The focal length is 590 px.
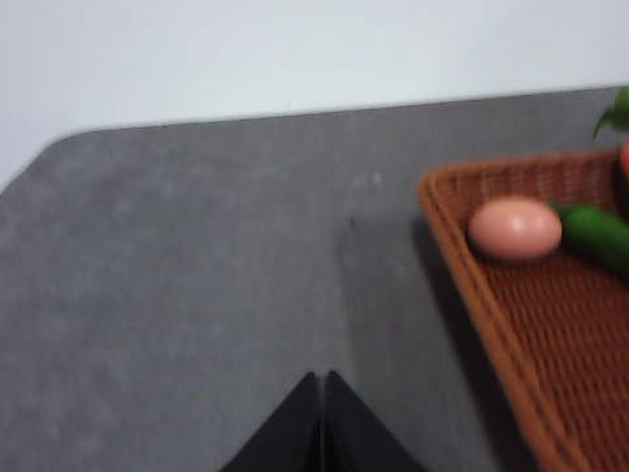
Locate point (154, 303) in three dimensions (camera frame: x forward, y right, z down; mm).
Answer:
(422, -114, 48)

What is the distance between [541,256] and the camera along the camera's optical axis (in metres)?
0.395

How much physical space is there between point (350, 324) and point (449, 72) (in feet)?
1.486

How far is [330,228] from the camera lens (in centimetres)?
49.3

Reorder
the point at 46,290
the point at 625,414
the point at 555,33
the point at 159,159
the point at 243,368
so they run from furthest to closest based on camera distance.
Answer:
the point at 555,33 > the point at 159,159 > the point at 46,290 > the point at 243,368 > the point at 625,414

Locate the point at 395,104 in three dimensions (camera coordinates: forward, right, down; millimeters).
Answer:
(741, 102, -165)

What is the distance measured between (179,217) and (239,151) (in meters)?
0.147

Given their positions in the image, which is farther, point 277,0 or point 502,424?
point 277,0

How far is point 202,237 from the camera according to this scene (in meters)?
0.498

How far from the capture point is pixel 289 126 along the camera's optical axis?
70.8 centimetres

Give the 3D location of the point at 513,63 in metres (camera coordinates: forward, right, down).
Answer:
(0.728, 0.245, -0.212)

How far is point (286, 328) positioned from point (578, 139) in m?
0.394

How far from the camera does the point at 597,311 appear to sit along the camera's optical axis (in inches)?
13.97

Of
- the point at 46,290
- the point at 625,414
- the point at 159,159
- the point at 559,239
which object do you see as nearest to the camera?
the point at 625,414

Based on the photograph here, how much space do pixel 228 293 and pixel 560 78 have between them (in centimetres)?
54.2

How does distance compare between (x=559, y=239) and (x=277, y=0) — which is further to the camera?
(x=277, y=0)

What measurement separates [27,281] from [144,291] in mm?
100

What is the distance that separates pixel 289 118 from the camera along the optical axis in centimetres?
73.1

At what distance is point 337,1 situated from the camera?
68.0 cm

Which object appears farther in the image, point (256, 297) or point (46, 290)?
point (46, 290)

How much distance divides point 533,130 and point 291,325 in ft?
1.279

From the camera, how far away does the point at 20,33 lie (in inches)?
26.59

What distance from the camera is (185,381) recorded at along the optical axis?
0.352 meters
